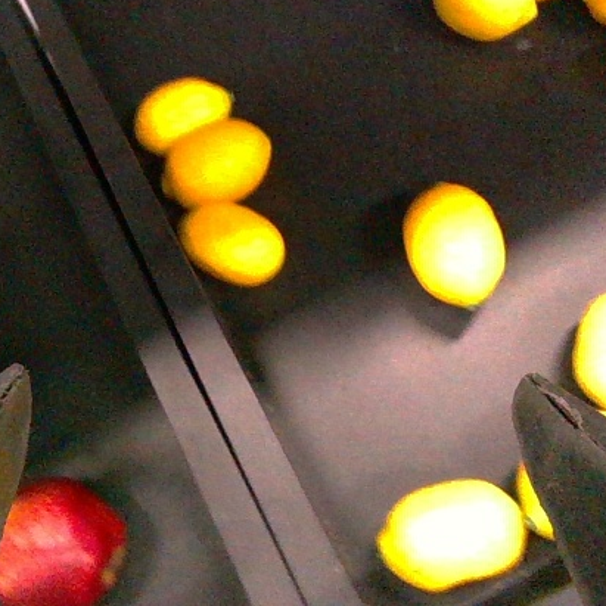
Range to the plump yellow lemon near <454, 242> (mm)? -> 388 mm.
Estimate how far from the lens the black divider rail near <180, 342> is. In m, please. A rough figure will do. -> 0.39 m.
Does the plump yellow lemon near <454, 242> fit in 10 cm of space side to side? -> Yes.
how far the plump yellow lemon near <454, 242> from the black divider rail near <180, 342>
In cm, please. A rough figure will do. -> 19 cm.
